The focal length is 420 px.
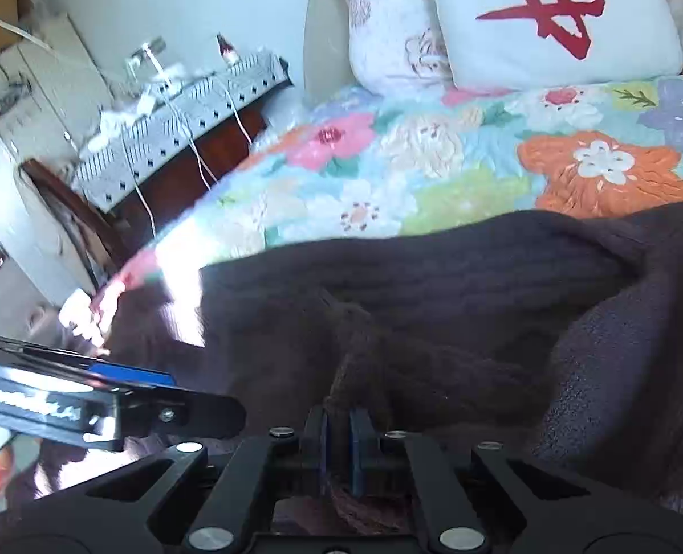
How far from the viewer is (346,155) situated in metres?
0.562

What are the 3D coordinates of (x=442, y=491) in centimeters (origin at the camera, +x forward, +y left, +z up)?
(6.7, -1.8, -3.7)

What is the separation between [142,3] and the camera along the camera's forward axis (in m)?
1.400

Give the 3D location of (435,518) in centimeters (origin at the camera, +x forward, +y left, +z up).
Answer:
(5.8, -1.5, -3.8)

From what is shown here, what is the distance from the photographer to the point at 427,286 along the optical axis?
30.2 centimetres

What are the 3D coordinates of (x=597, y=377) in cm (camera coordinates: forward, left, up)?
(15.1, -10.8, -3.9)

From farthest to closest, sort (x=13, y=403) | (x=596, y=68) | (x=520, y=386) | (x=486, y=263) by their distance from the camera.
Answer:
(x=596, y=68)
(x=486, y=263)
(x=520, y=386)
(x=13, y=403)

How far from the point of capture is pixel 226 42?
3.965 ft

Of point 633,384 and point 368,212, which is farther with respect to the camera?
point 368,212

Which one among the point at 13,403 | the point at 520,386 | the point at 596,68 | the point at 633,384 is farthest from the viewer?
the point at 596,68

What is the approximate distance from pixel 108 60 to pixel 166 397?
255.3cm

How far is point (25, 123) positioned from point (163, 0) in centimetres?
136.6

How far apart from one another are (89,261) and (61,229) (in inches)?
9.13

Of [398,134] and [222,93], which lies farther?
[222,93]

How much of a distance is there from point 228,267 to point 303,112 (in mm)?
574

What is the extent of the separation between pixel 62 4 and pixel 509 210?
2.987 m

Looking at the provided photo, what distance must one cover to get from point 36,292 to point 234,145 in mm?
2071

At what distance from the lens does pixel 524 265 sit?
0.272 meters

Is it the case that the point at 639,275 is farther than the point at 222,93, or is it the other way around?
the point at 222,93

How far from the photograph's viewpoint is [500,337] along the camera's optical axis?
0.237 metres

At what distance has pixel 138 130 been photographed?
1.018 metres

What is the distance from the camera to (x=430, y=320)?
10.83 inches

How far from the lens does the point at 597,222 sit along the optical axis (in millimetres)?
261
